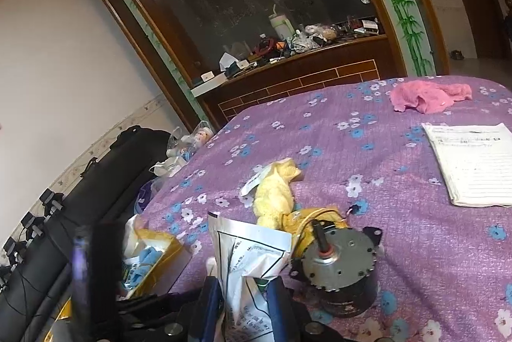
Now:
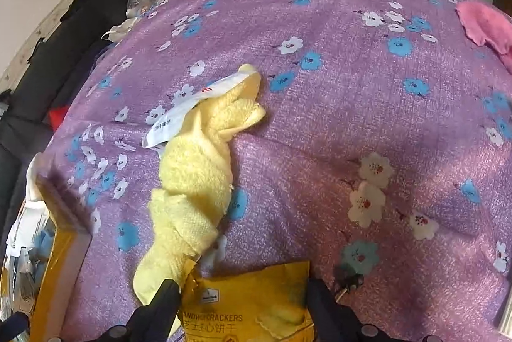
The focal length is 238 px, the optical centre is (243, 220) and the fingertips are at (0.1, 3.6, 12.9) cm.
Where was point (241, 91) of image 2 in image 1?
[289, 163]
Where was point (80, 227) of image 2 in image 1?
[184, 248]
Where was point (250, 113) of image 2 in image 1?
[295, 171]
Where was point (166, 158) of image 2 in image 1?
[261, 185]
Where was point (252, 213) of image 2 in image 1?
[305, 207]
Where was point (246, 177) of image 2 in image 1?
[298, 196]
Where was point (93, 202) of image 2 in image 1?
[192, 239]
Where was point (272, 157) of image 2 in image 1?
[309, 185]
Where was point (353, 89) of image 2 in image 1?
[338, 158]
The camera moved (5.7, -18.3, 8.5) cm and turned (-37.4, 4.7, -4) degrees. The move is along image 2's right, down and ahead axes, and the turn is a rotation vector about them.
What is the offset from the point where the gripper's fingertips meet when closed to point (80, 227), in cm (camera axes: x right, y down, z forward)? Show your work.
Same point in image 1: (184, 248)
Lens distortion: large, but it has little effect on this depth
With the camera's turn undone = (184, 248) rotated by (37.4, -4.7, 4) degrees = (155, 71)
Disparity in y = 71 - 227 = -156 px
Pixels from centre = 71 - 220 = -149 px
Depth = (focal length * move down - pixels from centre * move ahead) / disparity = (238 * (-18.3) - (-149) * 8.5) / (-156) = (-4355.4 - (-1266.5)) / (-156) = -3088.9 / (-156) = 19.8 cm
Right of the camera ~ -16.5 cm
Down from the camera ~ 0.7 cm
From the fingertips = (right, down, depth) - fingertips = (-16.5, 0.7, 19.8) - (0.1, 3.6, 12.9) = (-16.6, -2.9, 6.9) cm
Between the fingers? no
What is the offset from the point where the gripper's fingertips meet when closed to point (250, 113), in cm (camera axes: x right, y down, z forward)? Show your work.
Same point in image 1: (295, 171)
Lens distortion: small
With the camera's turn undone = (295, 171) rotated by (37.4, -4.7, 4) degrees = (306, -44)
Disparity in y = -44 - 113 = -157 px
Pixels from centre = -44 - 220 = -264 px
Depth = (focal length * move down - pixels from centre * move ahead) / disparity = (238 * (-18.3) - (-264) * 8.5) / (-157) = (-4355.4 - (-2244)) / (-157) = -2111.4 / (-157) = 13.4 cm
Right of the camera ~ 0.5 cm
Down from the camera ~ -6.5 cm
From the fingertips = (right, down, depth) - fingertips = (0.5, -6.5, 13.4) - (0.1, 3.6, 12.9) = (0.4, -10.1, 0.5) cm
Between the fingers? no
